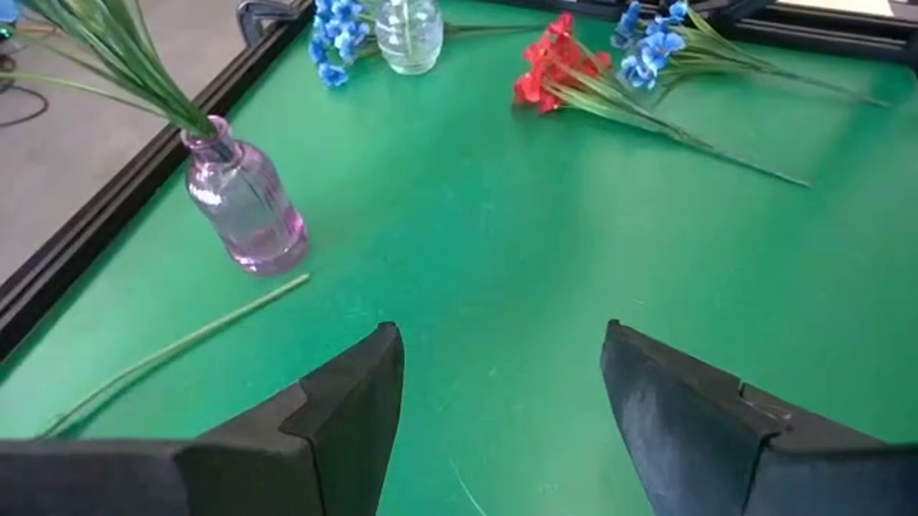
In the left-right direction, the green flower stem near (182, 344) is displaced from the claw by 223 mm to the left.
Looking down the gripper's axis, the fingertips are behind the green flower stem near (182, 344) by 210 mm.
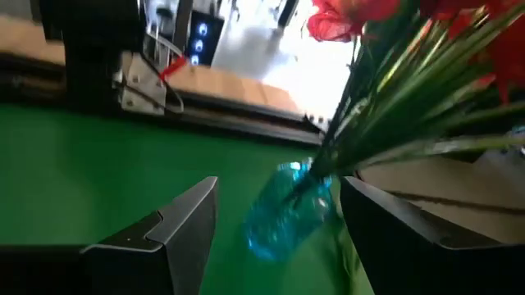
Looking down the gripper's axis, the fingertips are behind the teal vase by 107 mm.
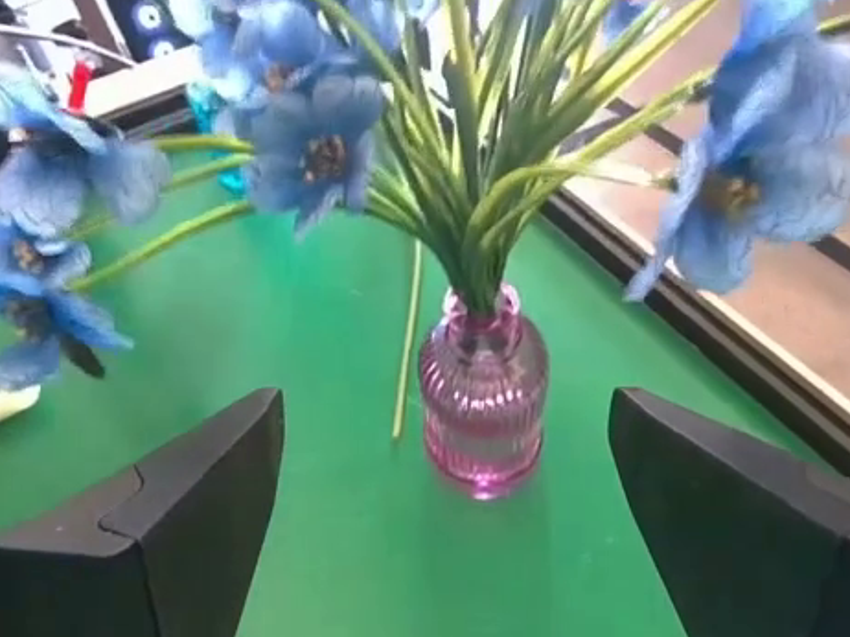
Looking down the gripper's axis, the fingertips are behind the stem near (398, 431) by 211 mm.
